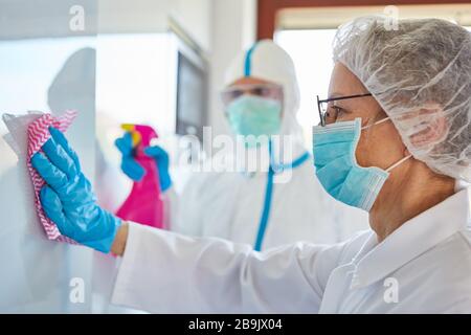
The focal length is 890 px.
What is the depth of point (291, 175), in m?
2.401
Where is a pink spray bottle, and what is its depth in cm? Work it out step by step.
Position in the image: (144, 187)
Edges: (140, 125), (144, 224)
Size in the image = √((144 − 140)² + (224 − 125)²) = 99 px
Physical size ≈ 23.5 cm
Depth = focal length × physical size ÷ size in the image = 890 × 23.5 ÷ 99 = 211.3 cm
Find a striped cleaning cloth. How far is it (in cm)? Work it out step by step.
Position in the image: (37, 180)
Edges: (45, 114), (49, 239)
Size in the image = √((49 − 45)² + (239 − 114)²) = 125 px
Physical size ≈ 21.3 cm
Depth = focal length × physical size ÷ size in the image = 890 × 21.3 ÷ 125 = 151.7 cm
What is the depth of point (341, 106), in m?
1.655
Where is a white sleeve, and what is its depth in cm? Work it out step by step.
Position in the image: (219, 275)
Edges: (118, 271), (328, 277)
Size in the image = √((328 − 118)² + (277 − 271)²) = 210 px
Physical size ≈ 44.0 cm
Depth = focal length × physical size ÷ size in the image = 890 × 44.0 ÷ 210 = 186.5 cm
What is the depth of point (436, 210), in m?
1.592
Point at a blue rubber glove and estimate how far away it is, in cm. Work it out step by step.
Position in the image: (72, 196)
Edges: (44, 144), (105, 252)
Size in the image = √((105 − 44)² + (252 − 144)²) = 124 px
Physical size ≈ 22.1 cm
Depth = focal length × physical size ÷ size in the image = 890 × 22.1 ÷ 124 = 158.6 cm
